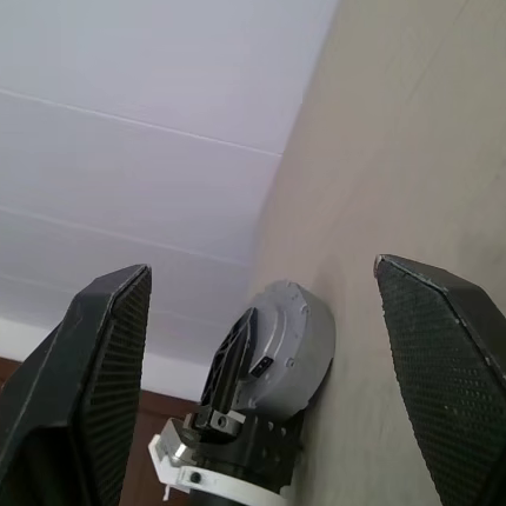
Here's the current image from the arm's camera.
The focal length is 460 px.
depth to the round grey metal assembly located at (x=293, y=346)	24.4 centimetres
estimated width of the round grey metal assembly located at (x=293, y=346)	4.3 centimetres
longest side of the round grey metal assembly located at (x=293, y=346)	7.3 centimetres
